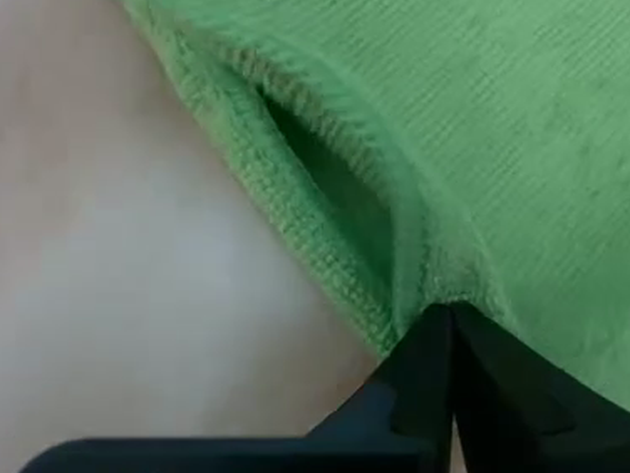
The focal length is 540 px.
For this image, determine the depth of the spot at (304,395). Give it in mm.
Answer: 105 millimeters.
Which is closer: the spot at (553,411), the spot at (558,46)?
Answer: The spot at (553,411).
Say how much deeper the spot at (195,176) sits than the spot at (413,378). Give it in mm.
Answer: 39 millimeters.
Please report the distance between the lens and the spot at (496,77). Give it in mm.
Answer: 117 millimeters.
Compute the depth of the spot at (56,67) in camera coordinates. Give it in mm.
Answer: 113 millimeters.
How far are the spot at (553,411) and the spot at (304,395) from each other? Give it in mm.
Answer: 54 millimeters.
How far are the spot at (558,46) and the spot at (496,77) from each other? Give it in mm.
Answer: 18 millimeters.
